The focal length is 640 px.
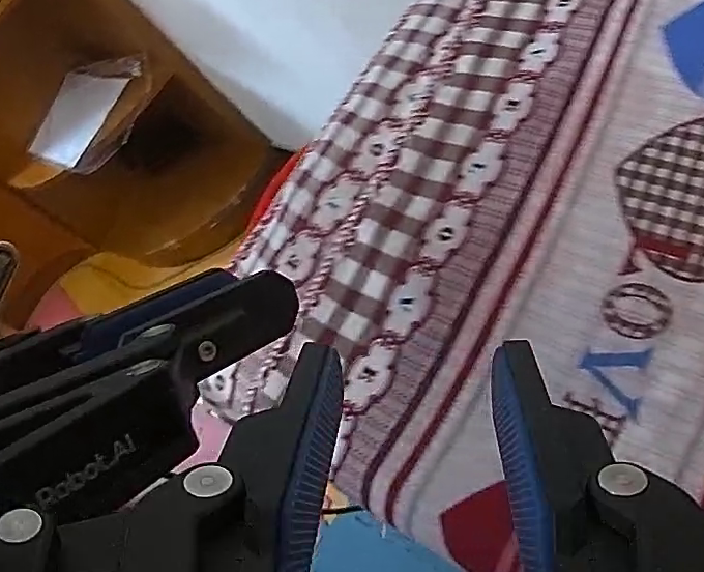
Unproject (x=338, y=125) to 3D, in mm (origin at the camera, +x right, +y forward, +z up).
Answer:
(-9, 376, 96)

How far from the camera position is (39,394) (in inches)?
4.49

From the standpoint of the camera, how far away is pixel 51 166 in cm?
125.9

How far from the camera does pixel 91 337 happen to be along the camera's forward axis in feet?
0.560

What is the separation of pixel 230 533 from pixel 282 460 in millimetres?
15

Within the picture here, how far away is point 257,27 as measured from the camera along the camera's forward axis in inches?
34.62

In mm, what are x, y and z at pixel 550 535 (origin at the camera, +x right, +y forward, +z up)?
(24, 75, -33)

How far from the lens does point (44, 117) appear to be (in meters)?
1.366

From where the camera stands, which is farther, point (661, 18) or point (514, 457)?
point (661, 18)

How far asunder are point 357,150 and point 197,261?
1261 mm

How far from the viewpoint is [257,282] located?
0.174 metres

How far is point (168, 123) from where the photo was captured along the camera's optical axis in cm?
160.3

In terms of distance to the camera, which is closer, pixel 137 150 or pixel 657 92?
pixel 657 92

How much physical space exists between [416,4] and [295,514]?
1.258 feet

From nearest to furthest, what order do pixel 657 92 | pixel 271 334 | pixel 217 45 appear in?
pixel 271 334 → pixel 657 92 → pixel 217 45

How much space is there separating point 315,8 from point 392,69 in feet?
1.378

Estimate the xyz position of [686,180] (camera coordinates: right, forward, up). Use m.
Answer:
(0.150, 0.256, 0.044)

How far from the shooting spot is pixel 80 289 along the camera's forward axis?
1.785 m

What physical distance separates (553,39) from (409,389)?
20.4cm

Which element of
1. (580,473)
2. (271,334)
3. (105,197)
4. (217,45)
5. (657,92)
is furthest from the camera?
(105,197)

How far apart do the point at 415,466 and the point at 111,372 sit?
0.175 meters

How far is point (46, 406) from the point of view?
106 millimetres

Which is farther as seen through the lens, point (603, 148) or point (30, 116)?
point (30, 116)
